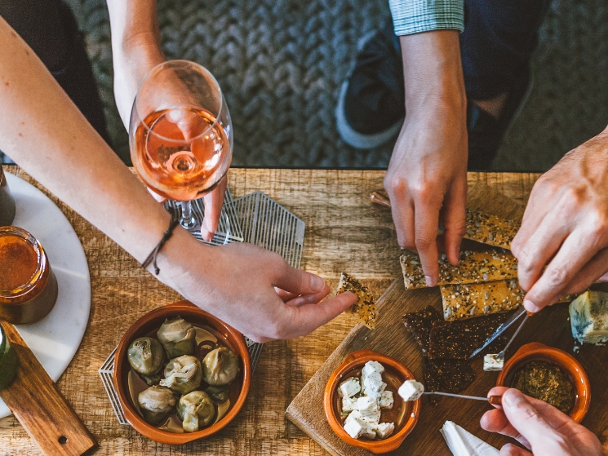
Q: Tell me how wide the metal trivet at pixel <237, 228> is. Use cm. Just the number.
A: 16.9
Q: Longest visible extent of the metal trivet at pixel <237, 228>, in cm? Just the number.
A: 27.9
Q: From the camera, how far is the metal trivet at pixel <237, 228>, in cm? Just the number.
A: 99.6
